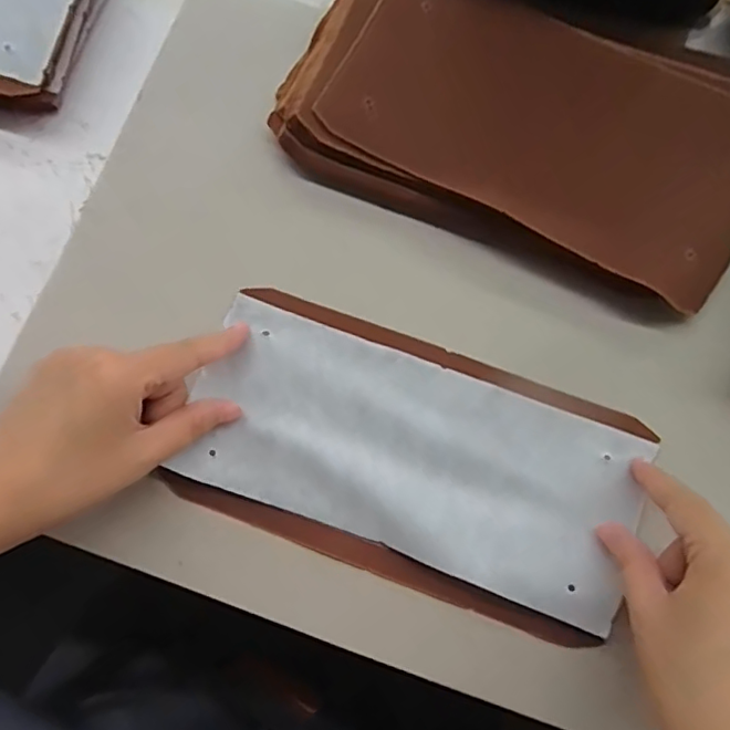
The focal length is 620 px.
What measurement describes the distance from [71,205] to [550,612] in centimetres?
36.3

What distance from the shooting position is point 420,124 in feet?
1.22

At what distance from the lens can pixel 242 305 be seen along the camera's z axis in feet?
1.21

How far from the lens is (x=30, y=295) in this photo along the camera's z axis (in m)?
0.37

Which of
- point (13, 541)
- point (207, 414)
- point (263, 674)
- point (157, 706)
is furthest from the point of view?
point (263, 674)

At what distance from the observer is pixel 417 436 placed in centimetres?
33.9

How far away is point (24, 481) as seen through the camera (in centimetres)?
27.5

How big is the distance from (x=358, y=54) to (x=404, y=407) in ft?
0.69

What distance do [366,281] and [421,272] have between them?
0.119ft

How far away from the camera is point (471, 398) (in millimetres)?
348

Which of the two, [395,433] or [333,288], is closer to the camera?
[395,433]

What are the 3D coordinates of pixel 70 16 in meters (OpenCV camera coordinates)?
(-0.180, -0.212, 0.400)

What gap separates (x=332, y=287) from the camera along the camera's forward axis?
0.41m

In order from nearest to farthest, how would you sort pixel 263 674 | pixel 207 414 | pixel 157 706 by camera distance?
pixel 207 414
pixel 157 706
pixel 263 674

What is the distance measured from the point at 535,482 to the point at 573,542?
3.7 cm

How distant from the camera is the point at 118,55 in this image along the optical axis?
420mm

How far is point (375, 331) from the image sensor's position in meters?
0.36

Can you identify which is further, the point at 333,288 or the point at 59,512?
the point at 333,288

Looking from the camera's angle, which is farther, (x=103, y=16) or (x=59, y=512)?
(x=103, y=16)

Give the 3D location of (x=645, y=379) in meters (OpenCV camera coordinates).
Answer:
(0.165, 0.009, 0.360)

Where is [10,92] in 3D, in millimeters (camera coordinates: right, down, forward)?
(-214, -164, 393)

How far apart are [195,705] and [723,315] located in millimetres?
398

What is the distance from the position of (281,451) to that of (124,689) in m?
0.19
